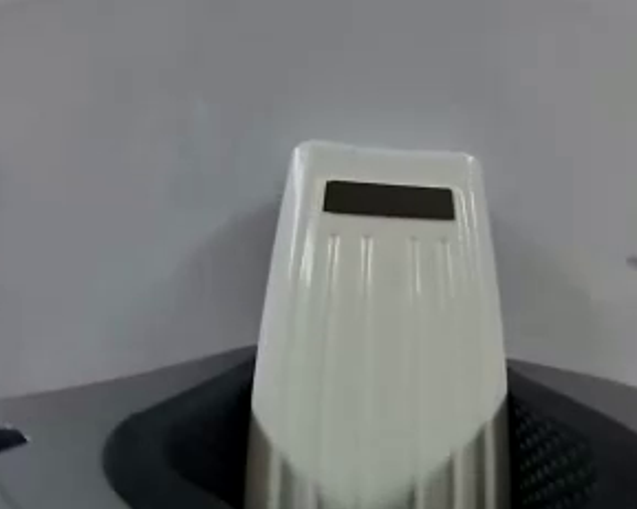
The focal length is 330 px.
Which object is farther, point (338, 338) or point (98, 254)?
point (98, 254)

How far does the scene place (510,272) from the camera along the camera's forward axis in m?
0.102

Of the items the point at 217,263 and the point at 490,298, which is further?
the point at 217,263

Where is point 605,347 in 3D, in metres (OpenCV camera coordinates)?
(0.108, 0.042, 0.102)

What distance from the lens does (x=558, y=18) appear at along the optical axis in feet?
0.257

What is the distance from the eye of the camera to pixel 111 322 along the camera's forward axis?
13.1 centimetres

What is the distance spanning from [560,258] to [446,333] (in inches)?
2.38

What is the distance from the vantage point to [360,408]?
0.074 metres

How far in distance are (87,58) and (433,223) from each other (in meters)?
0.143

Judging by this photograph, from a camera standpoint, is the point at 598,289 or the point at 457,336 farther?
the point at 598,289

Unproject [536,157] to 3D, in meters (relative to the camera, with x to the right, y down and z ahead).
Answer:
(0.071, -0.030, 0.091)

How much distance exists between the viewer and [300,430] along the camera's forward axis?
0.244 feet

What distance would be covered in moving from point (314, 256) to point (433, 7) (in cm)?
8.9

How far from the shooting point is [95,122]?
11.4cm

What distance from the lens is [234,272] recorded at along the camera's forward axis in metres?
0.118

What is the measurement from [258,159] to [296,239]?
0.040 metres

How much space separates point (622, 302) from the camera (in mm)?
97

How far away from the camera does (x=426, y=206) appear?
0.251ft

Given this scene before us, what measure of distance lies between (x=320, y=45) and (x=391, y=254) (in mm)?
71

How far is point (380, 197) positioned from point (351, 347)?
0.036m

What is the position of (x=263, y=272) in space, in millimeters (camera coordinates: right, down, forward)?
(-19, 6, 116)
